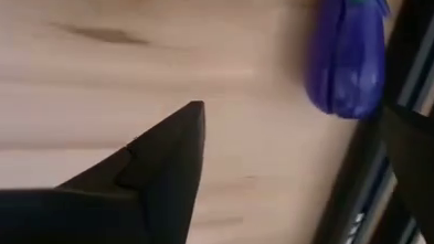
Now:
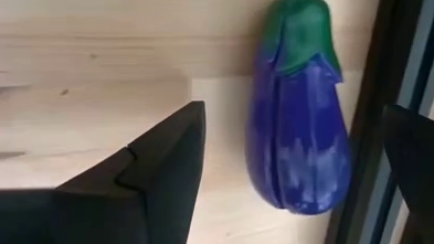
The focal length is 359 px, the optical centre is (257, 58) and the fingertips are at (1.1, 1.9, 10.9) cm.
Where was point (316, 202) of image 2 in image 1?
[355, 110]
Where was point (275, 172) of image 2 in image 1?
[331, 85]
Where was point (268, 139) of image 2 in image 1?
[329, 56]
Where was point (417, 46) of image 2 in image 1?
out of view
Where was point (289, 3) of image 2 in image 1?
out of view
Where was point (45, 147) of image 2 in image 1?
[163, 40]
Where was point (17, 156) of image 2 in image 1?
[144, 43]
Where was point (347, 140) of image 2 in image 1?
[384, 65]
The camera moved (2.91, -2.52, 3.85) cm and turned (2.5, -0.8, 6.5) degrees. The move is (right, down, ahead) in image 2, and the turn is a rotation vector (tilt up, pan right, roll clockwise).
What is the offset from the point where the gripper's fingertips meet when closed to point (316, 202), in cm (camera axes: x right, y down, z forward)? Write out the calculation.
Same point in image 1: (355, 110)
Lens distortion: small
Without the rotation = (355, 110) rotated by (-2.5, 0.8, -6.5) degrees = (367, 114)
Parallax in y = 114 - 202 = -88 px
Pixels from centre = 114 - 58 = 56 px
Depth = (focal length * move down - pixels from centre * move ahead) / parallax = (359 * (-2.52) - 56 * 3.85) / (-88) = (-904.68 - 215.6) / (-88) = -1120.28 / (-88) = 12.7 cm
Right of the camera = (x - centre x) * depth / focal length = (316 - 257) * 12.7 / 359 = 2.1 cm
Down from the camera = (y - centre y) * depth / focal length = (202 - 58) * 12.7 / 359 = 5.1 cm
From the fingertips = (right, down, depth) - fingertips = (2.1, 5.1, 12.7) - (1.1, 1.9, 10.9) = (1.0, 3.2, 1.8) cm
Would closing now pinch that exact spot? no
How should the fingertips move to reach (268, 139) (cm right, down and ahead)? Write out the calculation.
Same point in image 1: (329, 56)
Lens distortion: small
Without the rotation = (329, 56) rotated by (-2.5, 0.8, -6.5) degrees = (334, 63)
Parallax in y = 63 - 139 = -76 px
Pixels from centre = 63 - 58 = 5 px
Depth = (focal length * move down - pixels from centre * move ahead) / parallax = (359 * (-2.52) - 5 * 3.85) / (-76) = (-904.68 - 19.25) / (-76) = -923.93 / (-76) = 12.2 cm
Right of the camera = (x - centre x) * depth / focal length = (268 - 257) * 12.2 / 359 = 0.4 cm
Down from the camera = (y - centre y) * depth / focal length = (139 - 58) * 12.2 / 359 = 2.8 cm
From the fingertips = (right, down, depth) - fingertips = (0.4, 2.8, 12.2) - (1.1, 1.9, 10.9) = (-0.7, 0.9, 1.3) cm
Would closing now pinch that exact spot? maybe
